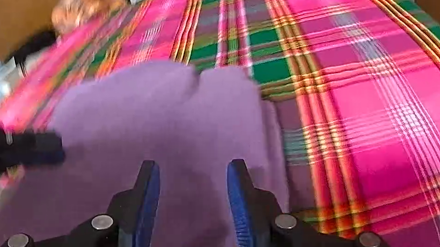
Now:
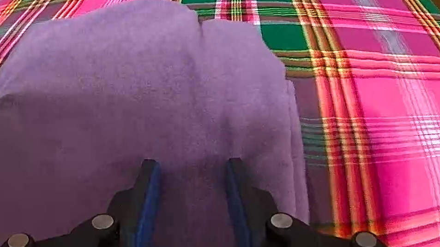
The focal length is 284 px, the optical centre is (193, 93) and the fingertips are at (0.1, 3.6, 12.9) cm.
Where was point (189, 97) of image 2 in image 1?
[188, 129]
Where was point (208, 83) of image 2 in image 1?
[202, 116]
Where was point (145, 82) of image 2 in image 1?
[153, 122]
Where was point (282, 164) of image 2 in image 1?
[264, 169]
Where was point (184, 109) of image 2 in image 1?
[183, 139]
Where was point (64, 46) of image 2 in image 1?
[90, 102]
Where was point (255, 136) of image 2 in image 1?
[241, 151]
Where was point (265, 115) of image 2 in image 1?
[248, 134]
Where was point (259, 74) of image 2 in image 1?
[243, 102]
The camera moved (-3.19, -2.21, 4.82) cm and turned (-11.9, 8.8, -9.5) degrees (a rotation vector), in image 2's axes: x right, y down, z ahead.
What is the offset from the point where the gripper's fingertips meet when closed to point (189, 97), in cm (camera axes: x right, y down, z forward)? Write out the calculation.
Match in image 1: (188, 129)
Lens distortion: small
Corrected for the turn = (188, 129) rotated by (11.9, -8.8, 9.5) degrees = (143, 65)
Parallax in x = 143 - 189 = -46 px
Pixels from centre = 143 - 193 = -50 px
Depth = (focal length * move right - pixels from centre * move ahead) / parallax = (284 * (-3.19) - (-50) * 4.82) / (-46) = (-905.96 - (-241)) / (-46) = -664.96 / (-46) = 14.5 cm
Right of the camera = (x - centre x) * depth / focal length = (189 - 193) * 14.5 / 284 = -0.2 cm
Down from the camera = (y - centre y) * depth / focal length = (97 - 93) * 14.5 / 284 = 0.2 cm
From the fingertips = (right, down, depth) - fingertips = (-0.2, 0.2, 14.5) - (0.1, 3.6, 12.9) = (-0.3, -3.4, 1.6) cm
Would the fingertips close on that exact spot? no
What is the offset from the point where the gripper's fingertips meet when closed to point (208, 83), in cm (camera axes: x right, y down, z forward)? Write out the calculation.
Match in image 1: (202, 116)
Lens distortion: small
Corrected for the turn = (202, 116) rotated by (11.9, -8.8, 9.5) degrees = (159, 54)
Parallax in x = 159 - 208 = -49 px
Pixels from centre = 159 - 193 = -34 px
Depth = (focal length * move right - pixels from centre * move ahead) / parallax = (284 * (-3.19) - (-34) * 4.82) / (-49) = (-905.96 - (-163.88)) / (-49) = -742.08 / (-49) = 15.1 cm
Right of the camera = (x - centre x) * depth / focal length = (208 - 193) * 15.1 / 284 = 0.8 cm
Down from the camera = (y - centre y) * depth / focal length = (83 - 93) * 15.1 / 284 = -0.5 cm
From the fingertips = (right, down, depth) - fingertips = (0.8, -0.5, 15.1) - (0.1, 3.6, 12.9) = (0.7, -4.1, 2.2) cm
Would the fingertips close on that exact spot? no
